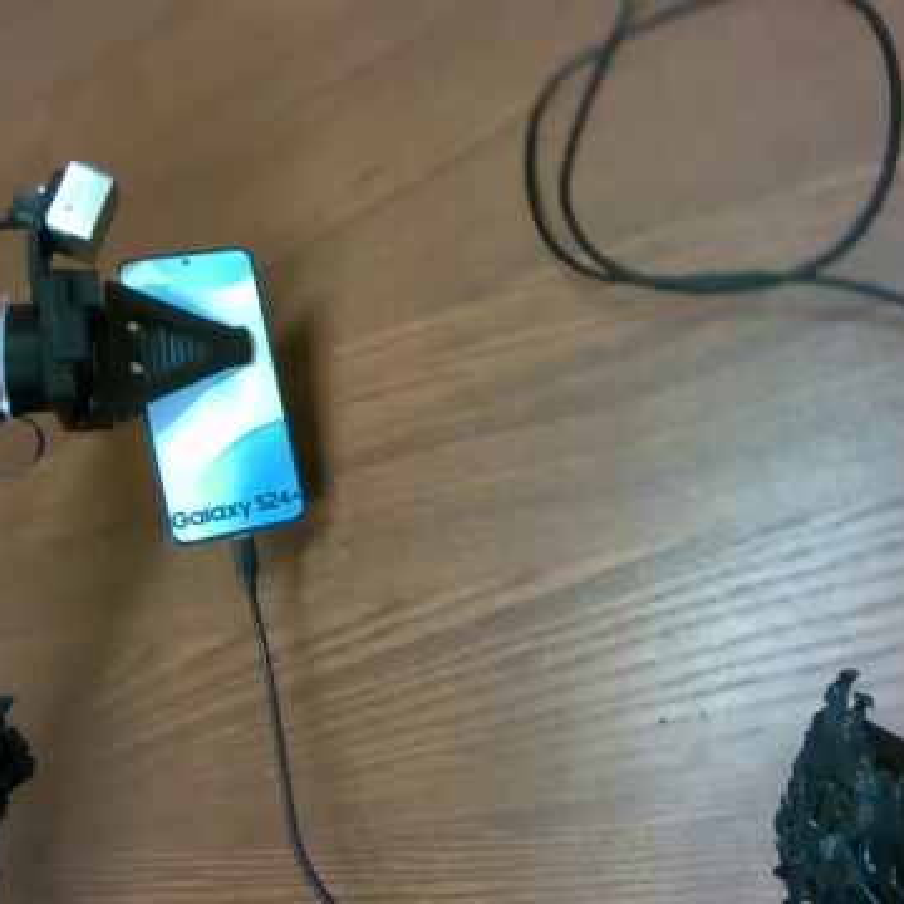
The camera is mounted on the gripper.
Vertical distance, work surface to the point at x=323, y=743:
0 millimetres
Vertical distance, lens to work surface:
392 millimetres
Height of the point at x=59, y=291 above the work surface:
171 millimetres
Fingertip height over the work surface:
304 millimetres
